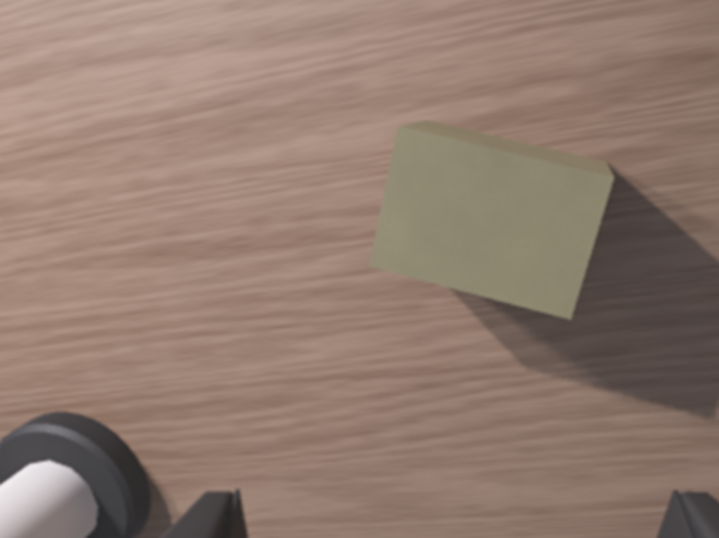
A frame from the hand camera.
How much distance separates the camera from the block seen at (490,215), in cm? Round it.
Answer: About 28 cm.
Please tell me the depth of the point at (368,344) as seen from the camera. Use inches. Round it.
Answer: Somewhere near 15 in.
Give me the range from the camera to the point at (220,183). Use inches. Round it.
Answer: I'd say 15 in.
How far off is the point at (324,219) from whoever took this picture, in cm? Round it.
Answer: About 36 cm from the camera.
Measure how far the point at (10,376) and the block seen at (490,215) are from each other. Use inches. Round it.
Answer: 12 in
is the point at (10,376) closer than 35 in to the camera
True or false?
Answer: true
